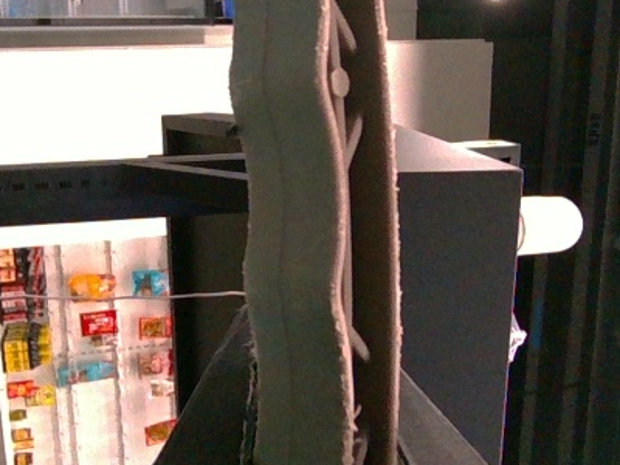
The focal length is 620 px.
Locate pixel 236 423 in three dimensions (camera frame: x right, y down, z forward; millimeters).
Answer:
(-9, 22, 72)

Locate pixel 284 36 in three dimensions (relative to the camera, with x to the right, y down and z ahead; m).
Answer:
(-0.003, -0.021, 0.066)

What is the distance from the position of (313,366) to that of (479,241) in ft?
0.931

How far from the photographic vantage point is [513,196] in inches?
13.15

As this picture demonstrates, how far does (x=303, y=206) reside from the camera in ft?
0.220

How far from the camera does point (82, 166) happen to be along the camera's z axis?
65.7 cm

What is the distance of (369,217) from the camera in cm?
7.1

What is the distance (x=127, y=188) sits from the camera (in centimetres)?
67.2

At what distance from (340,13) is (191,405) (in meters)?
0.049

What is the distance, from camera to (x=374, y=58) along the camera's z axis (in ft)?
0.228

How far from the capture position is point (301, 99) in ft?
0.216

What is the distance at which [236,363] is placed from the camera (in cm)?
8.3

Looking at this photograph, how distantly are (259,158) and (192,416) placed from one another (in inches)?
1.23

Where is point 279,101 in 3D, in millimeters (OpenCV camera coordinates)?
(-3, -14, 67)

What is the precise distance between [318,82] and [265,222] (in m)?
0.016

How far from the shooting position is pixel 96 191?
66.7 cm
